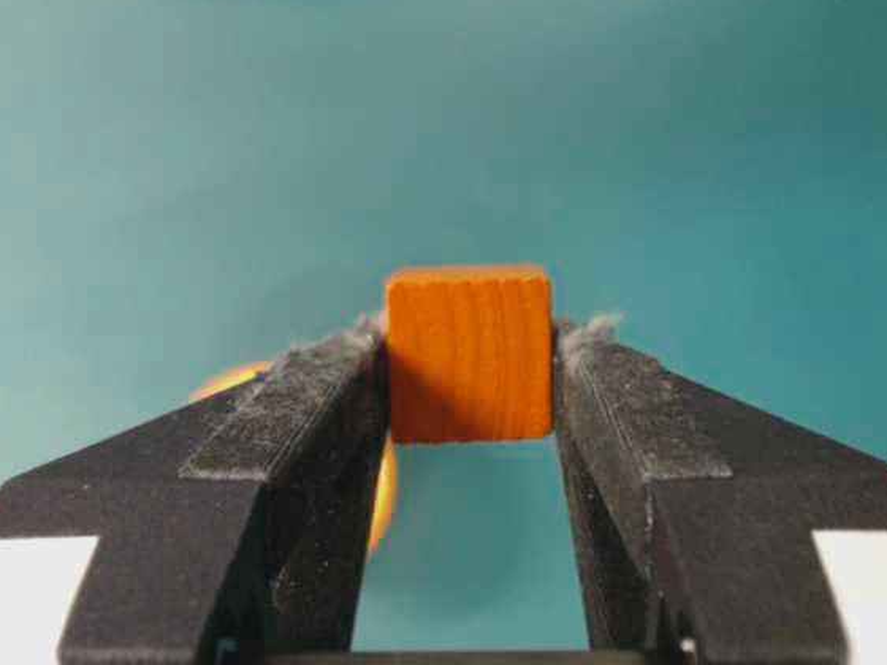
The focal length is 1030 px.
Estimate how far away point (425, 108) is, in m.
0.38
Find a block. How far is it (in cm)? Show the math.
Pixel: (469, 352)
Edge pixels: (467, 267), (472, 441)
Apparent span = sqrt((472 - 467)^2 + (441 - 267)^2) = 174 px
Physical span: about 2.5 cm
Distance from the camera = focal length * physical span / apparent span = 1030 * 2.5 / 174 = 14.8 cm
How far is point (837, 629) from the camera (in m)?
0.08
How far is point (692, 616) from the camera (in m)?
0.08
